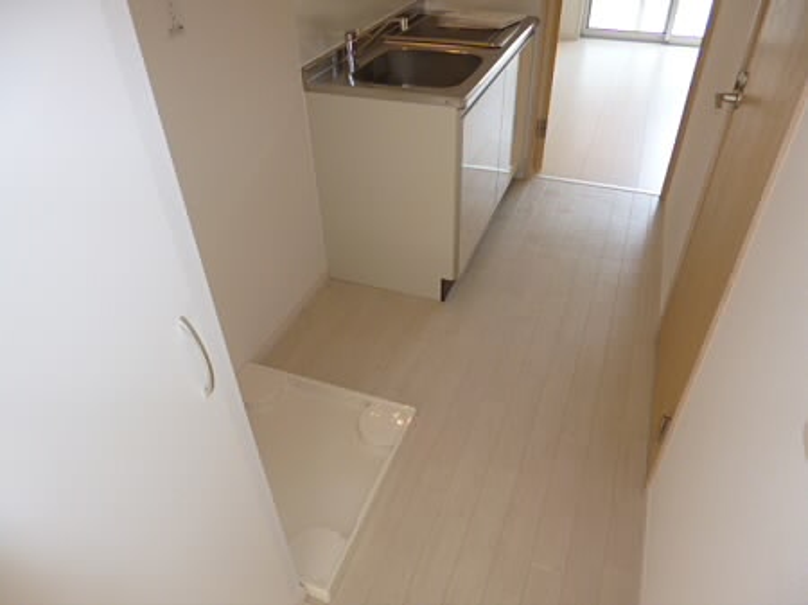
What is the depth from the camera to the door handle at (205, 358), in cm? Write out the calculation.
Edge pixels: (181, 315), (210, 396)
Actual size across the view ≈ 11.6 cm
Size in pixels = √((210 − 181)² + (396 − 315)²) = 86 px
Focal length ≈ 560 px
Distance from the camera = focal length × actual size ÷ size in pixels = 560 × 11.6 ÷ 86 = 75.5 cm
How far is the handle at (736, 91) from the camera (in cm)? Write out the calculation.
Edge pixels: (715, 106), (748, 75)
Actual size across the view ≈ 12.7 cm
Size in pixels = √((748 − 715)² + (106 − 75)²) = 45 px
Distance from the camera = focal length × actual size ÷ size in pixels = 560 × 12.7 ÷ 45 = 158.0 cm
